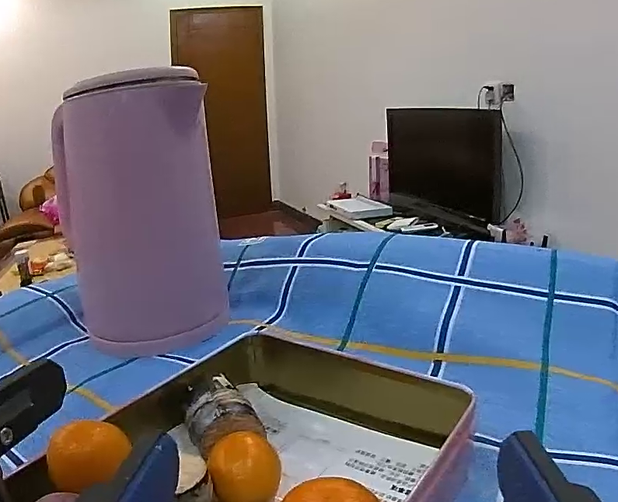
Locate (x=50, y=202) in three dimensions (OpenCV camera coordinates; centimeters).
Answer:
(-187.3, -39.6, 311.0)

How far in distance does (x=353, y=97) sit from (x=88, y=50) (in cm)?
255.0

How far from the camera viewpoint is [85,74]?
12.376 feet

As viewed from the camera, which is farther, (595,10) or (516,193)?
(516,193)

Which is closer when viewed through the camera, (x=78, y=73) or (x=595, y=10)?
(x=595, y=10)

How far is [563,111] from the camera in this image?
1465mm

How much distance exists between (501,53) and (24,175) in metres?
3.885

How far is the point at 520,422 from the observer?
0.255 m

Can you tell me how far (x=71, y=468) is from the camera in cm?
16.9

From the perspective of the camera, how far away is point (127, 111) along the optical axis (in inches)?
13.06

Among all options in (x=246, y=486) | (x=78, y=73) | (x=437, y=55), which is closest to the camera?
(x=246, y=486)

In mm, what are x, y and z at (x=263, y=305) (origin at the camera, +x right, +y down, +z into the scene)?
(-43, 51, 447)

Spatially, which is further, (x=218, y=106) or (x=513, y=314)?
(x=218, y=106)

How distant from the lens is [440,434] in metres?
0.242

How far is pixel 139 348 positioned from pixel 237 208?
4254 millimetres

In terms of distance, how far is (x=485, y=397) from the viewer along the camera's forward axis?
284 millimetres

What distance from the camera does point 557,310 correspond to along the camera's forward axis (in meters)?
0.335

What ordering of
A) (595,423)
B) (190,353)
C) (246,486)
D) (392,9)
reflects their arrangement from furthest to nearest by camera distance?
1. (392,9)
2. (190,353)
3. (595,423)
4. (246,486)

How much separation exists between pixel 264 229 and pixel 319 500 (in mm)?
3916

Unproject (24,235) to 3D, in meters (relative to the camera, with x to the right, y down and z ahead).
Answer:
(-1.960, -0.156, 2.881)

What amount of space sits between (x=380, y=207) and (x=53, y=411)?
7.447 ft

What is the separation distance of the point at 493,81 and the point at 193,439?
191.3cm

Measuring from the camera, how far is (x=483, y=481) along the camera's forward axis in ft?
0.701
